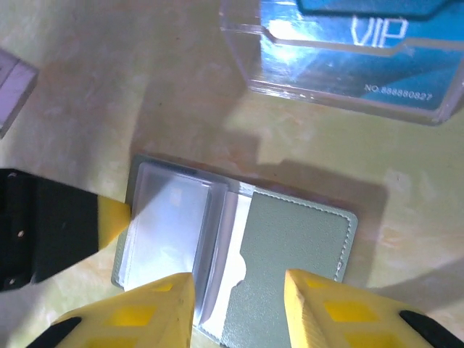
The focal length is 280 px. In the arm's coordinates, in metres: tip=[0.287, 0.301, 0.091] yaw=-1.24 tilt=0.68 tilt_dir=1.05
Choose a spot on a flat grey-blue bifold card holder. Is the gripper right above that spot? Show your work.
Flat grey-blue bifold card holder: pixel (297, 246)
Where the gripper would land: (297, 247)
Error right in the picture ~ -0.001 m
Error up in the picture ~ 0.000 m
Picture right, in the arm's axes = (cos(yaw), sin(yaw)) = (cos(-1.24), sin(-1.24)) = (0.325, -0.946)
Picture up, in the arm's axes = (-sin(yaw), cos(yaw)) = (0.946, 0.325)
Move = error right * picture right + error up * picture up = -0.001 * (0.325, -0.946) + 0.000 * (0.946, 0.325) = (0.000, 0.001) m
New position = tip + move = (0.287, 0.301) + (0.000, 0.001) = (0.287, 0.302) m
Distance to move = sqrt(0.000**2 + 0.001**2) = 0.001 m
Lined up (within 0.02 m)? 0.001 < 0.02, so yes
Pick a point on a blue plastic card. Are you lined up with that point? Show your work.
Blue plastic card: pixel (348, 51)
Where the gripper would land: (297, 247)
Error right in the picture ~ 0.032 m
Error up in the picture ~ 0.092 m
Picture right, in the arm's axes = (cos(yaw), sin(yaw)) = (cos(-1.24), sin(-1.24)) = (0.325, -0.946)
Picture up, in the arm's axes = (-sin(yaw), cos(yaw)) = (0.946, 0.325)
Move = error right * picture right + error up * picture up = 0.032 * (0.325, -0.946) + 0.092 * (0.946, 0.325) = (0.097, 0.000) m
New position = tip + move = (0.287, 0.301) + (0.097, 0.000) = (0.384, 0.301) m
Distance to move = sqrt(0.097**2 + 0.000**2) = 0.097 m
Lined up (within 0.02 m)? 0.097 >= 0.02, so no
